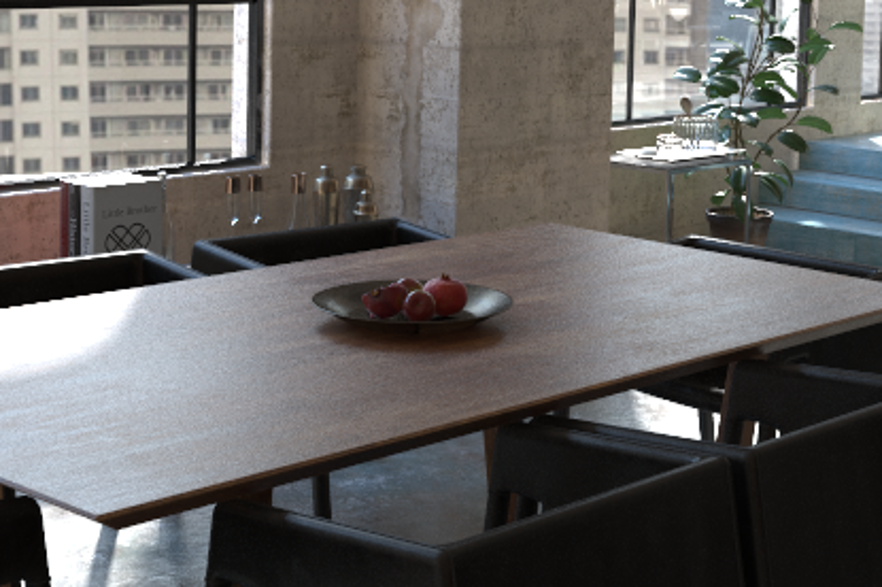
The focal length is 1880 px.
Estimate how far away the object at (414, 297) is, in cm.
409.2
